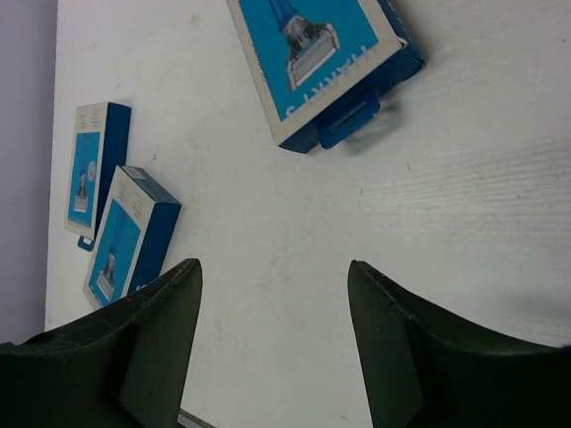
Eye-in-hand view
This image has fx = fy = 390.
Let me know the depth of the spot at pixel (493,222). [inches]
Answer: 8.9 in
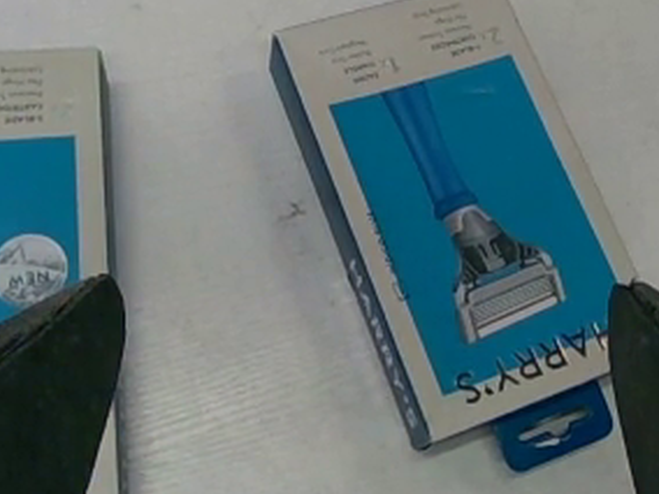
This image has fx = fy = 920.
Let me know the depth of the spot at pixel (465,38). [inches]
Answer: 16.1 in
